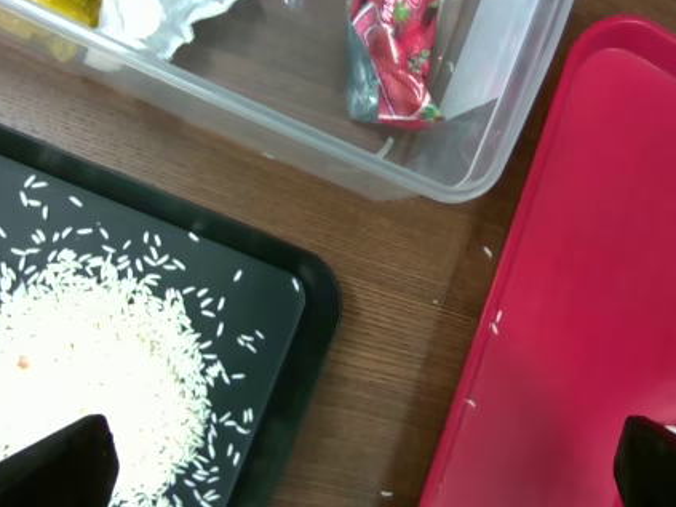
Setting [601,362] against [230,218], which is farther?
[601,362]

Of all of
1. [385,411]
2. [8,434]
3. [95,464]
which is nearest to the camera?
[95,464]

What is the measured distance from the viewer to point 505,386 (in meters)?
0.29

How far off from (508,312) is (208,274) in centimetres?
16.5

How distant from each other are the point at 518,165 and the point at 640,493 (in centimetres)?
23.5

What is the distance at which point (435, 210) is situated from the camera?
283mm

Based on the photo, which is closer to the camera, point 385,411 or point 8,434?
point 8,434

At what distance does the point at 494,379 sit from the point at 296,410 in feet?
0.37

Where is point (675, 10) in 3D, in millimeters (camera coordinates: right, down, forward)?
(218, -157, 320)

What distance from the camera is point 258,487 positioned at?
25.7 cm

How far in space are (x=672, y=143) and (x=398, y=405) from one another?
237mm

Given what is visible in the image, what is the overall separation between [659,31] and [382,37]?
0.18 m

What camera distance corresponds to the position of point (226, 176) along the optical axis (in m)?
0.26

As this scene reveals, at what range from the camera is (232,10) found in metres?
0.26

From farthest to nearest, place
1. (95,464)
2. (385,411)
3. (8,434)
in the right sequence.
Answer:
(385,411)
(8,434)
(95,464)

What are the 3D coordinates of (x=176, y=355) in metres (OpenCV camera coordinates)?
(-0.076, 0.049, 0.250)

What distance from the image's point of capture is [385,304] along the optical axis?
0.906 ft

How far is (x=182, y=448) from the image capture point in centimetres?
25.0

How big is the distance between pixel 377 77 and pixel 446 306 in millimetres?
126

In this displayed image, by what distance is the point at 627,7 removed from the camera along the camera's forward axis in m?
0.31

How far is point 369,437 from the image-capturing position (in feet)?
0.89

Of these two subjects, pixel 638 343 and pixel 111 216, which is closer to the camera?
pixel 111 216

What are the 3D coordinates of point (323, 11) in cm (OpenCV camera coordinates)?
(-0.7, -12.6, 27.2)
